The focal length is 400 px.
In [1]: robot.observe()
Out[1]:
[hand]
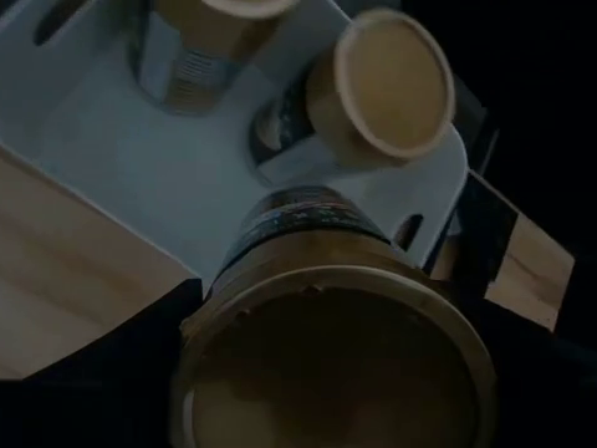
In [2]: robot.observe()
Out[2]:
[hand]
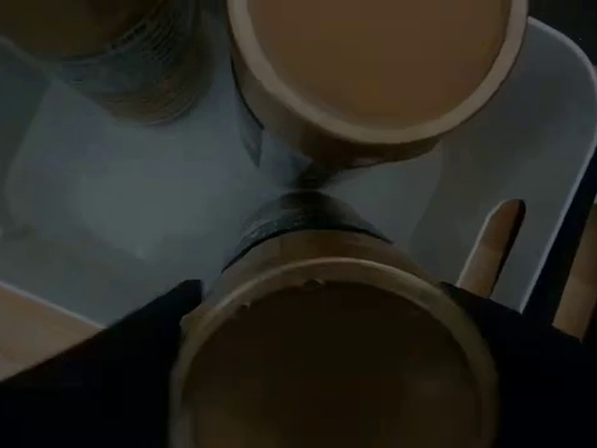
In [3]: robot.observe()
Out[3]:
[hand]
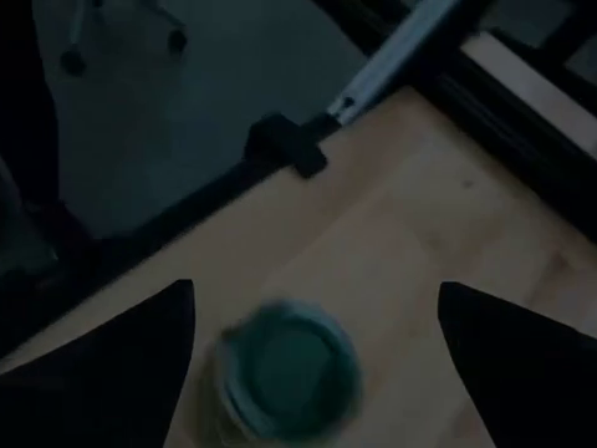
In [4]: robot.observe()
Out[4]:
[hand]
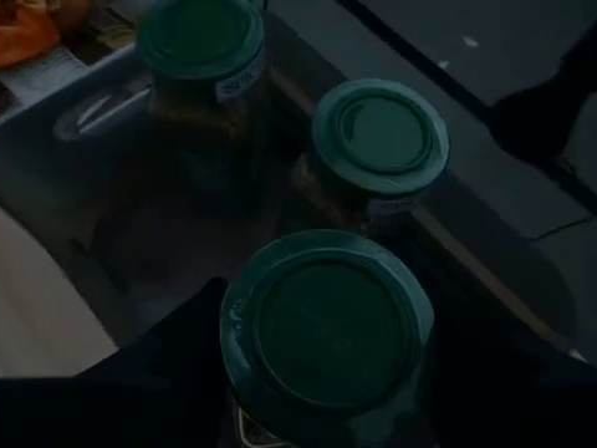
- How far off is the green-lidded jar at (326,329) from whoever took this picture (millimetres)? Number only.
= 79
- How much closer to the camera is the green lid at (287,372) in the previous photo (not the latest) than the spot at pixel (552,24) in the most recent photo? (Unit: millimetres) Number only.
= 1563
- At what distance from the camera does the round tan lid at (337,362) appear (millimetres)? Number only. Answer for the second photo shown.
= 72
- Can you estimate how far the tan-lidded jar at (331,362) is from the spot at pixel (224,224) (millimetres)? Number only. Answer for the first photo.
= 176
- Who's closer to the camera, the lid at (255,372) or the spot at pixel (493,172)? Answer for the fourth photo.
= lid at (255,372)
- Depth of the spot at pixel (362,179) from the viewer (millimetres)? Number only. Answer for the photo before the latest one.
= 325
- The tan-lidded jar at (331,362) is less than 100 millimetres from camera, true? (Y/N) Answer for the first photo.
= Y
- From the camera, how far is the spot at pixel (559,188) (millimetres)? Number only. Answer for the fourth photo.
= 1372
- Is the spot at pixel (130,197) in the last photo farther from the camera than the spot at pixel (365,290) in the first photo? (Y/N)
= Y
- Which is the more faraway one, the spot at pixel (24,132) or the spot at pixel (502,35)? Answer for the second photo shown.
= spot at pixel (24,132)
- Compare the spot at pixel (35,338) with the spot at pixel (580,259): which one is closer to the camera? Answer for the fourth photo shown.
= spot at pixel (35,338)
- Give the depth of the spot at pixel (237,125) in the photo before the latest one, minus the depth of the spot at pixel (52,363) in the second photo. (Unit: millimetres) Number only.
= 1233
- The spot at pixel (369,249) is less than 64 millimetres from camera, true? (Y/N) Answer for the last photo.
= N
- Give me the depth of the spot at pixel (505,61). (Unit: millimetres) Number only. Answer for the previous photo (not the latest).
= 448
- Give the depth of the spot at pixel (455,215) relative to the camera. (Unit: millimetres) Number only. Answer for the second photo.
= 176
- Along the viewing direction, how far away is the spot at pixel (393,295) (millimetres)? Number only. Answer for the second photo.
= 70
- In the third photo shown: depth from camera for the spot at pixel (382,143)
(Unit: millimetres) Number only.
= 352
